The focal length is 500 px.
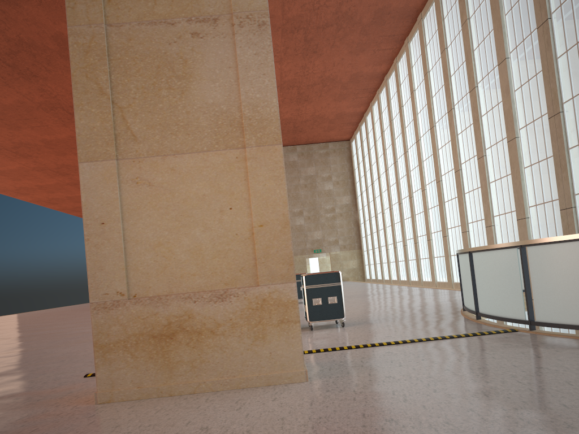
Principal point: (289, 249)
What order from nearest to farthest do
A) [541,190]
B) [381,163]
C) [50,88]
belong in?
[541,190]
[50,88]
[381,163]

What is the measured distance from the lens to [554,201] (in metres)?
19.3

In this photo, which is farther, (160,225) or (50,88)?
(50,88)

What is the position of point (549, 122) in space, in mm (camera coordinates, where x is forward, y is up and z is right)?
(18922, 4822, 9825)

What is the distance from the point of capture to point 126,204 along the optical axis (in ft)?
24.2

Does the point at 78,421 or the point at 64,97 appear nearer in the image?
the point at 78,421

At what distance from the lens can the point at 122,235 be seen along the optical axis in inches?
290

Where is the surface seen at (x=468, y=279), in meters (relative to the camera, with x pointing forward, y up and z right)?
(12.71, -0.75, 4.54)

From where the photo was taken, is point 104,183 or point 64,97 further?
point 64,97

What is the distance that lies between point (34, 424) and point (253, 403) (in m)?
2.81

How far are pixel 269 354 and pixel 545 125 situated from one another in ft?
56.2

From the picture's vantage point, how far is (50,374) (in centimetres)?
1036

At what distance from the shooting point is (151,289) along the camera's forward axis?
7.34 m

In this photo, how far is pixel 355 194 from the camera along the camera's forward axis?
203 ft

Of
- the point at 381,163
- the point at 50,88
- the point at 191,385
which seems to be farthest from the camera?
the point at 381,163

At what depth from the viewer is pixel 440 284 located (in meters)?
33.5

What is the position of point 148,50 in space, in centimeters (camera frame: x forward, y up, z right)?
(752, 300, -212)

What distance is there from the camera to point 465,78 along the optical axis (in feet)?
86.8

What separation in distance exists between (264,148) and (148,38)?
241 centimetres

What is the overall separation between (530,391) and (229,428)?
3379 mm

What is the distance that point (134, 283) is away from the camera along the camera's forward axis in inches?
289

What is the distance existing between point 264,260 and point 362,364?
2447 mm

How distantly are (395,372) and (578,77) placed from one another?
15083mm
